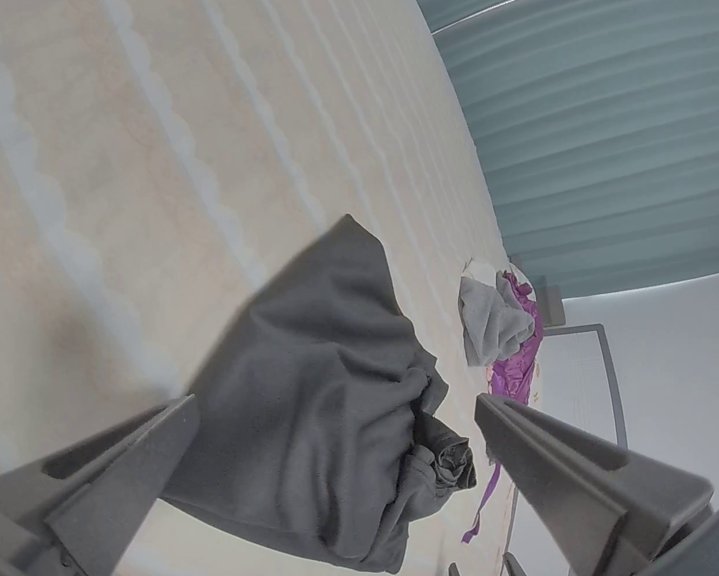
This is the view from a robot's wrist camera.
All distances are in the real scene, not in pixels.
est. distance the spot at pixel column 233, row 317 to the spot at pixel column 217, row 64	6 in
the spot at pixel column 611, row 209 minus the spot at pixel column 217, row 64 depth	46 in
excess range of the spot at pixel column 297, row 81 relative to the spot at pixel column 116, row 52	5 in
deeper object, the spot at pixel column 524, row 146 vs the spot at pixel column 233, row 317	the spot at pixel column 524, row 146
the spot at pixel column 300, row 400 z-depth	7 in
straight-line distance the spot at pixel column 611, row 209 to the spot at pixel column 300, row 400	74 in
